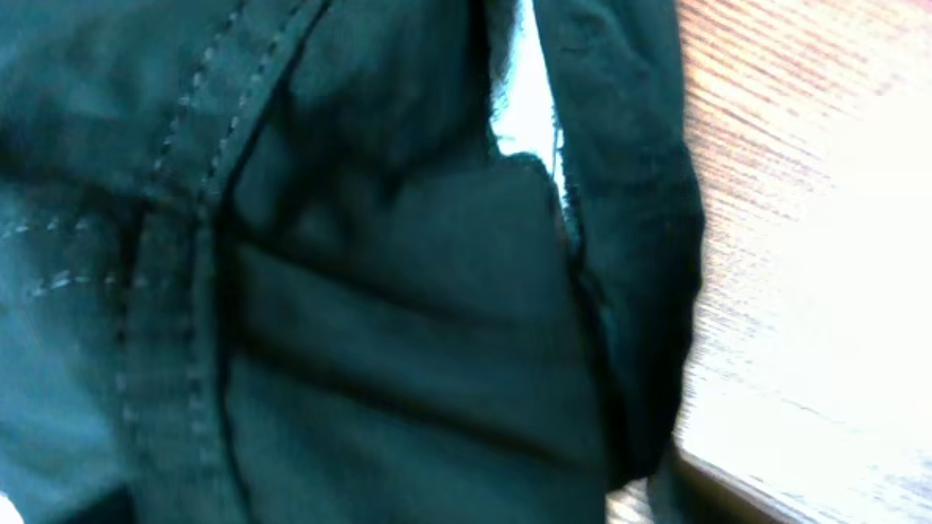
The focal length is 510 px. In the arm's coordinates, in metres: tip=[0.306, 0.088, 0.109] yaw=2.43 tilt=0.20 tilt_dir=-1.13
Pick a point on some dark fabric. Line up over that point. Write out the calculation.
Dark fabric: at (359, 268)
Going straight down, the gripper lands at: (472, 292)
Gap right in the image ≈ -0.039 m
Gap up in the image ≈ 0.006 m
Image right, in the arm's axes = (cos(yaw), sin(yaw)) = (cos(2.43), sin(2.43)) = (-0.757, 0.653)
Image up, in the arm's axes = (-sin(yaw), cos(yaw)) = (-0.653, -0.757)
Move = gap right × image right + gap up × image up = -0.039 × (-0.757, 0.653) + 0.006 × (-0.653, -0.757) = (0.026, -0.030) m
Goal = tip + move = (0.306, 0.088) + (0.026, -0.030) = (0.332, 0.058) m
Distance to move = √(0.026² + (-0.030)²) = 0.040 m
Lined up before moving (within 0.02 m)? 0.040 ≥ 0.02, so no
